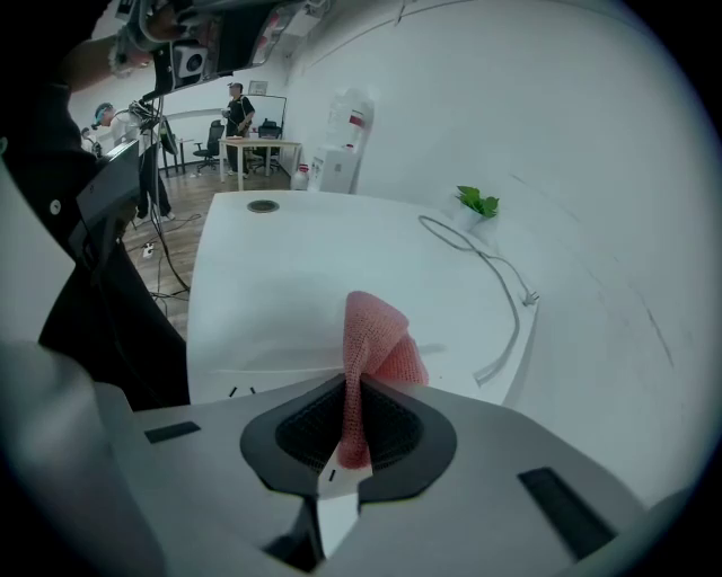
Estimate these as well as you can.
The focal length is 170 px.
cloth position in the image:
(375, 344)
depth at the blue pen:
blue pen not visible
